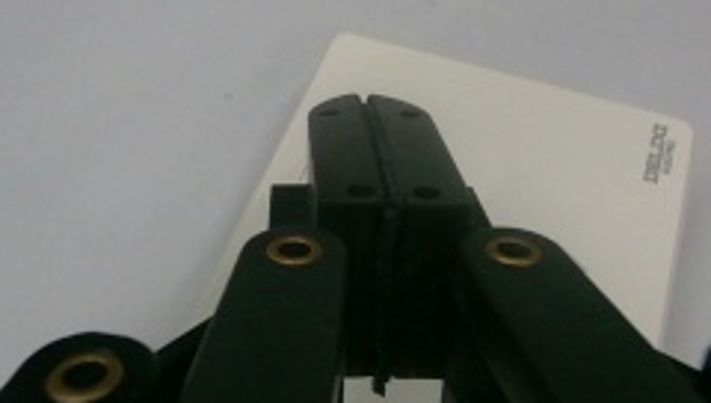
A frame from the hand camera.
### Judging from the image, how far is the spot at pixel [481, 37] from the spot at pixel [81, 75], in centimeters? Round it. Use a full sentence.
A straight line from the spot at pixel [481, 37] to the spot at pixel [81, 75] would be 12 cm long.

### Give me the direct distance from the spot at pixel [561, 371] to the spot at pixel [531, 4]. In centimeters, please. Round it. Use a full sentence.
The segment joining the spot at pixel [561, 371] and the spot at pixel [531, 4] has a length of 16 cm.

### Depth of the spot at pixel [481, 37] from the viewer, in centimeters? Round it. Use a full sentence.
Measured from the camera, the spot at pixel [481, 37] is 20 cm away.

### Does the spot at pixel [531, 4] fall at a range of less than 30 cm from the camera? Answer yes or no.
Yes.

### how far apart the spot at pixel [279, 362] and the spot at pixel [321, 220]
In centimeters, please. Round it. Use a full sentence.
A string stretched from the spot at pixel [279, 362] to the spot at pixel [321, 220] would measure 3 cm.

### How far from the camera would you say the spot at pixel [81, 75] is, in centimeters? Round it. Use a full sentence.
The spot at pixel [81, 75] is at a depth of 20 cm.

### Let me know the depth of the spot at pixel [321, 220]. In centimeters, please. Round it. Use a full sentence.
Along the camera's viewing axis, the spot at pixel [321, 220] is 9 cm out.

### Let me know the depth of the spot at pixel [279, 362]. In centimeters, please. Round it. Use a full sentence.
The image puts the spot at pixel [279, 362] at a depth of 6 cm.

